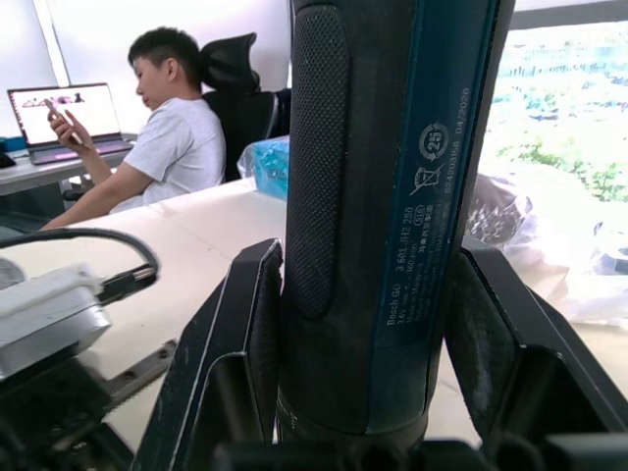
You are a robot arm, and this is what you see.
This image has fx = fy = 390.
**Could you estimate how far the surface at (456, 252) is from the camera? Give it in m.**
Approx. 0.072 metres

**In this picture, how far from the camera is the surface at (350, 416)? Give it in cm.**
Approx. 7.8 centimetres

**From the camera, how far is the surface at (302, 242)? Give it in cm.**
Approx. 7.1 centimetres

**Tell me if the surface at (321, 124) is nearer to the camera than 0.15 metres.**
Yes

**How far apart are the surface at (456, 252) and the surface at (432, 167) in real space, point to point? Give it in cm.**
Approx. 2.0 centimetres

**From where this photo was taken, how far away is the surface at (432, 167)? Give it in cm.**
Approx. 6.1 centimetres

